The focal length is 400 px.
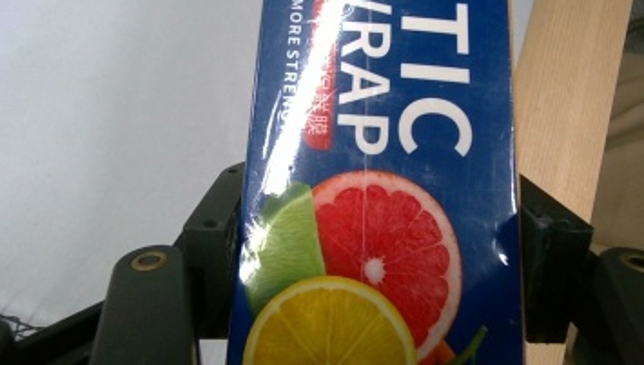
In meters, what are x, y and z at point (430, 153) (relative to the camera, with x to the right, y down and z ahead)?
(0.022, -0.006, 0.080)

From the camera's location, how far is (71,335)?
0.223ft

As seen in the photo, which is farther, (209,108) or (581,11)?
(581,11)

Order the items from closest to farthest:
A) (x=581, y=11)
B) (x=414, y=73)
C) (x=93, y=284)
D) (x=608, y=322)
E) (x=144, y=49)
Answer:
(x=608, y=322)
(x=414, y=73)
(x=93, y=284)
(x=144, y=49)
(x=581, y=11)

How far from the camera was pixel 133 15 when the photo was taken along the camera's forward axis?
0.22 metres

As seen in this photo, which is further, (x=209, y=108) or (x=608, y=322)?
(x=209, y=108)

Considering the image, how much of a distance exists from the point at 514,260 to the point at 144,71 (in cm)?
20.4

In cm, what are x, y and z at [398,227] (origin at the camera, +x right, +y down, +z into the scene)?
(1.5, 0.9, 7.7)

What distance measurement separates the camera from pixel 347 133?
82mm

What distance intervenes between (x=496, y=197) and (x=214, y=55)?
182 millimetres

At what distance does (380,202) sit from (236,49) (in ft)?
0.56

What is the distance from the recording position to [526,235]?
78 mm

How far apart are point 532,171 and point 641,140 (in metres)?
0.08

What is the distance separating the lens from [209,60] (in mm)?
216

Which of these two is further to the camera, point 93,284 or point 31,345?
point 93,284

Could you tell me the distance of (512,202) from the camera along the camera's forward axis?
0.08m

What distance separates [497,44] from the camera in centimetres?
8.7

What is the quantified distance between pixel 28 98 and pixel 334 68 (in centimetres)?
19.7

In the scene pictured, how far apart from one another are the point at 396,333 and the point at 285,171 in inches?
1.47

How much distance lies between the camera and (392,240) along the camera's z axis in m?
0.08

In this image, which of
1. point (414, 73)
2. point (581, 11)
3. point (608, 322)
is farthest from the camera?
point (581, 11)

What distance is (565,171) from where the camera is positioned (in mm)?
235

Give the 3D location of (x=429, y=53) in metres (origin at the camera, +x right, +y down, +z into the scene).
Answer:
(0.023, -0.028, 0.086)
